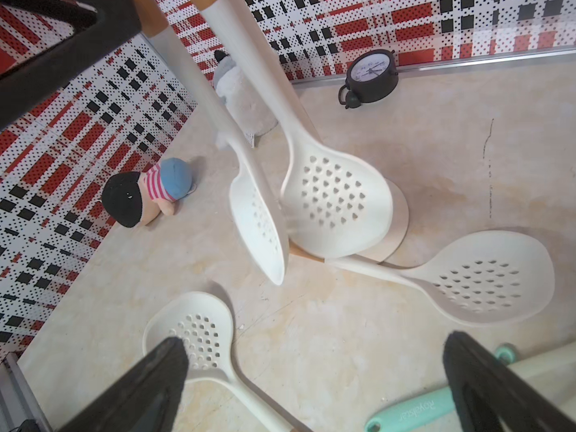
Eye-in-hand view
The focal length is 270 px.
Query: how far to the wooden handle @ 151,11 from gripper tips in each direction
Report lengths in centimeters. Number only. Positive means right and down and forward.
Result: -8.3, -10.7, 10.1
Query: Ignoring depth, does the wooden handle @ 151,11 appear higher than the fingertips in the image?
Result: yes
